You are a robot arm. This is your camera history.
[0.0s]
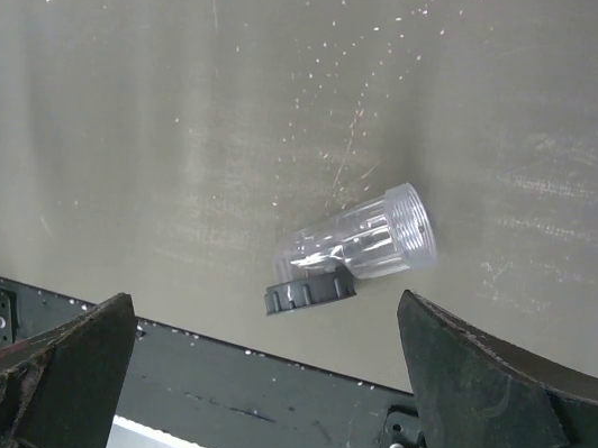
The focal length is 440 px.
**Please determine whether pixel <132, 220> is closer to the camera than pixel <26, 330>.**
Yes.

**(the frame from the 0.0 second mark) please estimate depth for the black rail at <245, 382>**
15.6 in, roughly.

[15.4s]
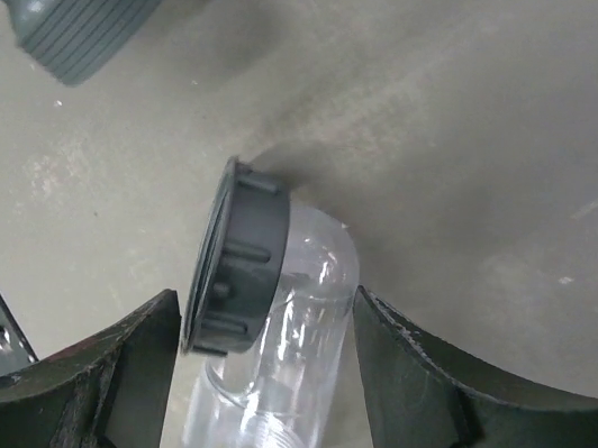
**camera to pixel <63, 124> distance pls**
I'd say 7.9 in.

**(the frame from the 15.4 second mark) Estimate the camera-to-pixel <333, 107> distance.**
Maybe 6.5 in.

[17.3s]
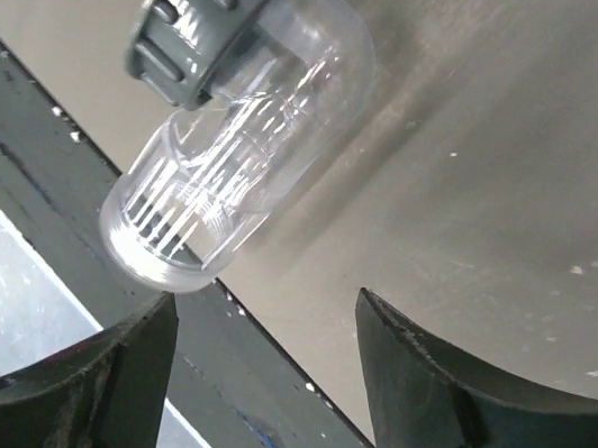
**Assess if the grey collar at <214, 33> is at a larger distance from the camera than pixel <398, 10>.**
No.

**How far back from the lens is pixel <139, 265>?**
It's about 6.5 in away.

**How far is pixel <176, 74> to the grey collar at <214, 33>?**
It comes to 0.6 in.

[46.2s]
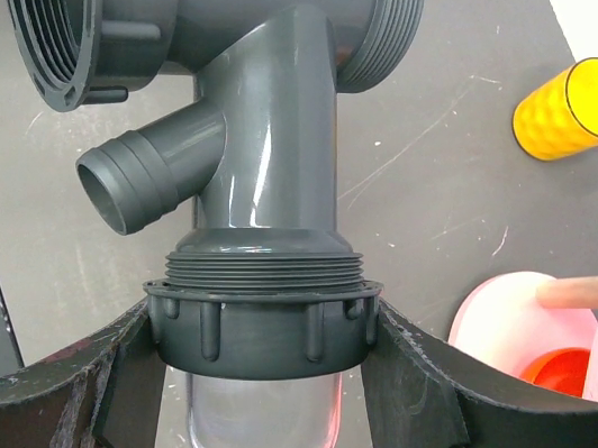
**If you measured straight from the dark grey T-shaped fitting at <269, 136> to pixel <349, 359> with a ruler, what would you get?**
Looks like 2.4 in.

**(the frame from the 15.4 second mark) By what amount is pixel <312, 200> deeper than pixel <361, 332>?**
1.4 in, approximately.

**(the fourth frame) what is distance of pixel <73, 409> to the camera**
It's about 2.7 in away.

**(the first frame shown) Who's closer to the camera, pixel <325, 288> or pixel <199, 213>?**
Pixel <325, 288> sits closer.

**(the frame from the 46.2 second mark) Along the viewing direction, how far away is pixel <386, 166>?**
I'd estimate 19.4 in.

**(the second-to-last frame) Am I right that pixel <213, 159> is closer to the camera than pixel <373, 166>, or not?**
Yes.

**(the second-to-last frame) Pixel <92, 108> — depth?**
Looks like 8.8 in.

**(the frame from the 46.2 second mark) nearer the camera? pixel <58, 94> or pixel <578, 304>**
Pixel <58, 94>, I think.

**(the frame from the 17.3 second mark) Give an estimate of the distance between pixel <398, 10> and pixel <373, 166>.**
Somewhere around 2.0 in.

